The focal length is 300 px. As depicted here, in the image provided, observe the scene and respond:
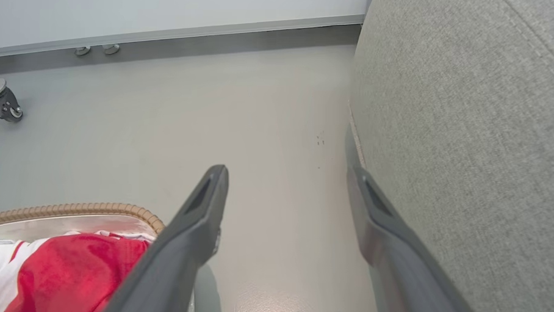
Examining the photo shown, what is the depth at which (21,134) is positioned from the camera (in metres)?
0.567

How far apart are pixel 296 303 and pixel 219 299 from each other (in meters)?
0.099

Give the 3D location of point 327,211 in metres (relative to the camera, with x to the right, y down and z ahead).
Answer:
(0.075, 0.082, 0.443)

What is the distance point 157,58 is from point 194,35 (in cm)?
12.6

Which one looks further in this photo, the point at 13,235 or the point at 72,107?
the point at 72,107

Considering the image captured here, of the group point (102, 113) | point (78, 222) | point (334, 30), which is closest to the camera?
point (78, 222)

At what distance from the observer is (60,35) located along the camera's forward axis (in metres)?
0.582

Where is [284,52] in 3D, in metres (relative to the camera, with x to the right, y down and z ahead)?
(0.017, -0.226, 0.648)

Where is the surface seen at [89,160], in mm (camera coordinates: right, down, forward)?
(-330, 9, 522)

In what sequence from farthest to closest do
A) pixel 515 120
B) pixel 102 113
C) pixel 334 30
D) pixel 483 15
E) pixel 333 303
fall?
pixel 334 30 → pixel 102 113 → pixel 333 303 → pixel 483 15 → pixel 515 120

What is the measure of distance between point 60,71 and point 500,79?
2.658ft

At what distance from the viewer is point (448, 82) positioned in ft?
0.604

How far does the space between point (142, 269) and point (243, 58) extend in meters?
0.626

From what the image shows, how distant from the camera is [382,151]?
27.0cm

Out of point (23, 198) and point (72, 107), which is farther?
point (72, 107)

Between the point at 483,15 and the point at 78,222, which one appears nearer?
the point at 483,15

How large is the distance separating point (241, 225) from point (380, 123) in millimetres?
258

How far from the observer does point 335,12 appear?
1.889 ft

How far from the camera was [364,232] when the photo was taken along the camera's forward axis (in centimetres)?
8.6

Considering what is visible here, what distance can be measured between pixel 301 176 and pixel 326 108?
151mm

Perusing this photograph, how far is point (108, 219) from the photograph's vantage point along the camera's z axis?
312 millimetres

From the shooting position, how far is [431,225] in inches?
7.62

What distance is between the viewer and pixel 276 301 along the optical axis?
38.2 centimetres
